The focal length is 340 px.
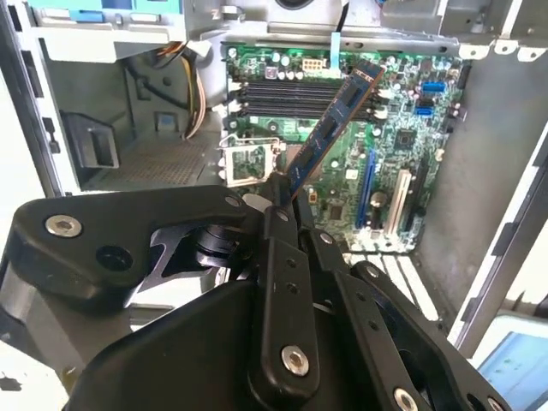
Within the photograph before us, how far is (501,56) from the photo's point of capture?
0.294m

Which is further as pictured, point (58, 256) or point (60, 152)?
point (60, 152)

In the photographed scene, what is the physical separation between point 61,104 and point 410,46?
0.313m

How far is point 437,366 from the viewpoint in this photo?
0.085 metres

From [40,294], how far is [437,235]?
0.410 meters

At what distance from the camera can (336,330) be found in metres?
0.083

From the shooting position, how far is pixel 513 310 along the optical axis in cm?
51.9

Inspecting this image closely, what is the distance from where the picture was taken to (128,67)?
1.146 feet

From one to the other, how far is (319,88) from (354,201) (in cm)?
14.5

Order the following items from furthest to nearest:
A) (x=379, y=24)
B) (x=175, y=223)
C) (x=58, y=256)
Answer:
(x=379, y=24)
(x=175, y=223)
(x=58, y=256)

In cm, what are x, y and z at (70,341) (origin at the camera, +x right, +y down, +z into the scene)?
(-3.6, 2.5, 6.0)

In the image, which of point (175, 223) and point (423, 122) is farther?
point (423, 122)

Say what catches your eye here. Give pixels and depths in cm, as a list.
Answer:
- ram (338, 111): 13.5 cm

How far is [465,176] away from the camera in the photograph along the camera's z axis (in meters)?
0.343

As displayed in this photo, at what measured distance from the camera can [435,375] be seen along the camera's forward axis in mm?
84

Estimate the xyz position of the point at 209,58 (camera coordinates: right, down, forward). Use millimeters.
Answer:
(-66, -150, 346)

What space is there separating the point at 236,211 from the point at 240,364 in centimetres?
5.4

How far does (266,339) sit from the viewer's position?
0.064m
